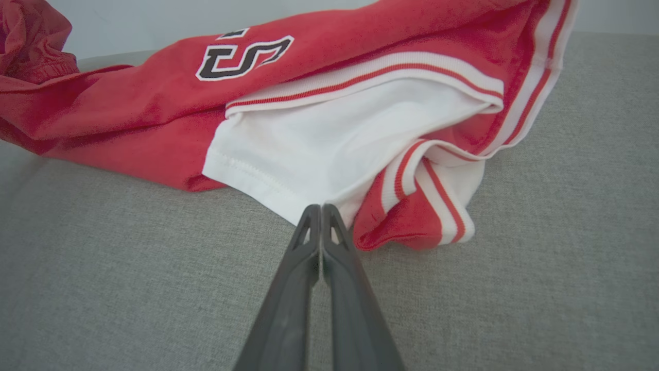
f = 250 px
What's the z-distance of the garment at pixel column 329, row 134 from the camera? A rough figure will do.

14cm.

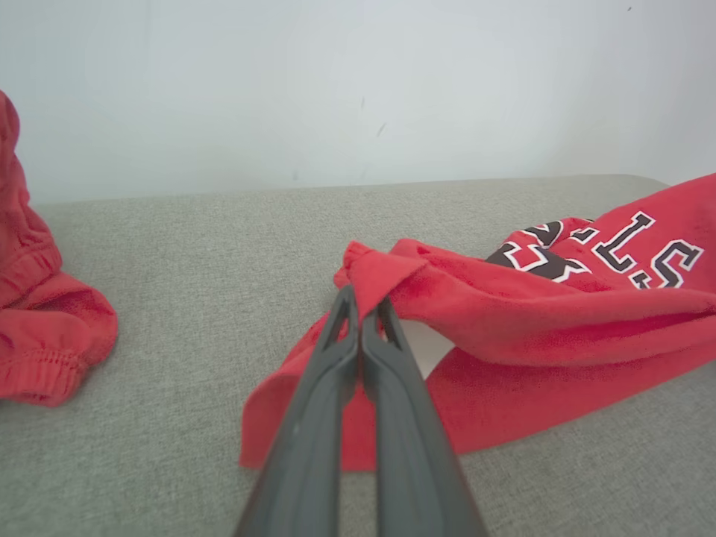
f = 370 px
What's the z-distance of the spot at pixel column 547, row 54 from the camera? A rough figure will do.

52cm.

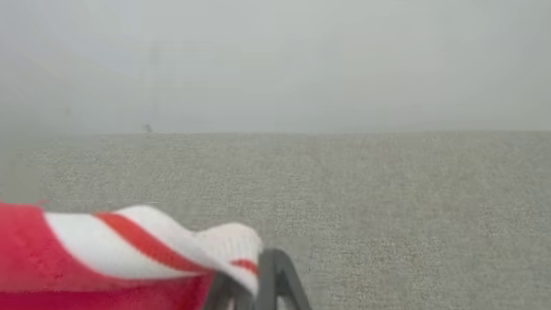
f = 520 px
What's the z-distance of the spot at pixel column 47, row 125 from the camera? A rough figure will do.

60cm.

